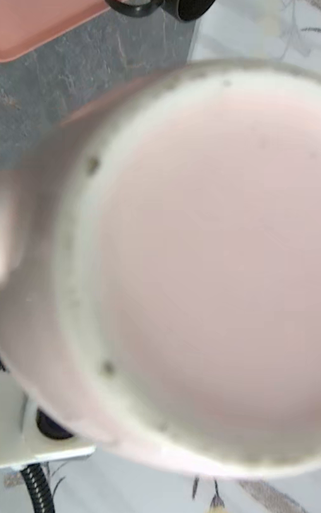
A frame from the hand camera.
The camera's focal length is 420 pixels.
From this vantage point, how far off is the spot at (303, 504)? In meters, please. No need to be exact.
Estimated at 0.70m.
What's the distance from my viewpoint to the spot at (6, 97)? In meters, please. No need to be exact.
It's about 0.51m away.
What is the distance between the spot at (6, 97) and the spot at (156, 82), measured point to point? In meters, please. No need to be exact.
Around 0.52m, point to point.
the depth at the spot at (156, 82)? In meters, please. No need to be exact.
It's roughly 0.05m from the lens.
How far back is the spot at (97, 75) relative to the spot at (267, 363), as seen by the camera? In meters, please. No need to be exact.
It's 0.55m deeper.
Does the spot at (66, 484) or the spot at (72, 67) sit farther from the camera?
That's the spot at (66, 484).
